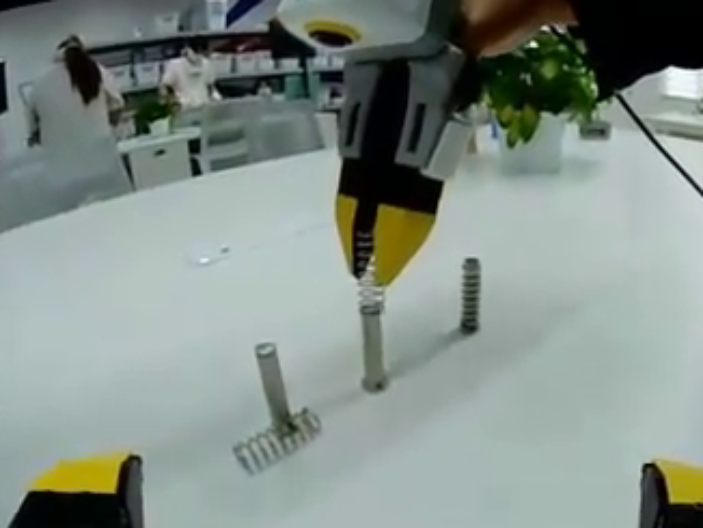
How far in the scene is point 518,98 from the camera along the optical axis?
0.80 m

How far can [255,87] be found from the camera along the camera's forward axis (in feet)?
15.99

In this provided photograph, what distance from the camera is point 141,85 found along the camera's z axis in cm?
460.5

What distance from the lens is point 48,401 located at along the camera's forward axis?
28.6cm

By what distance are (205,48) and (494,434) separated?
5607 millimetres

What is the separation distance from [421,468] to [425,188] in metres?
0.15

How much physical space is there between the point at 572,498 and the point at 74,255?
2.317ft

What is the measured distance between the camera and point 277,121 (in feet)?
9.60

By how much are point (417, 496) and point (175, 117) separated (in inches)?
143.47

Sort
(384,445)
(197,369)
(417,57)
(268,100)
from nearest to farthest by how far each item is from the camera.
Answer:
(417,57), (384,445), (197,369), (268,100)

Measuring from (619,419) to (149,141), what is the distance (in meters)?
3.13

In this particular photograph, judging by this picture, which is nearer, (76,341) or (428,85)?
(428,85)

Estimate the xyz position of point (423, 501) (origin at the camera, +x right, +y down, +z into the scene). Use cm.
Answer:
(3.3, 11.7, 20.2)

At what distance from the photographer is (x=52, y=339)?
37.7 centimetres

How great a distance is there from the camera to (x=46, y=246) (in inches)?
26.63

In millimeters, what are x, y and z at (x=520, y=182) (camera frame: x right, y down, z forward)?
(320, -157, 817)

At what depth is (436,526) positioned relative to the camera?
185 mm

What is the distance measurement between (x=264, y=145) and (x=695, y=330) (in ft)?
9.52

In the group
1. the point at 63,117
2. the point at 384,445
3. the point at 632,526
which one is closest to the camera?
the point at 632,526

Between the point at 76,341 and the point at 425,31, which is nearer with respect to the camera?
the point at 425,31

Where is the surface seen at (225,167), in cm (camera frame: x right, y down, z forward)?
(-84.7, -63.7, 291.2)

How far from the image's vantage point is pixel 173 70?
381.9cm

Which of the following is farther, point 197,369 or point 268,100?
point 268,100
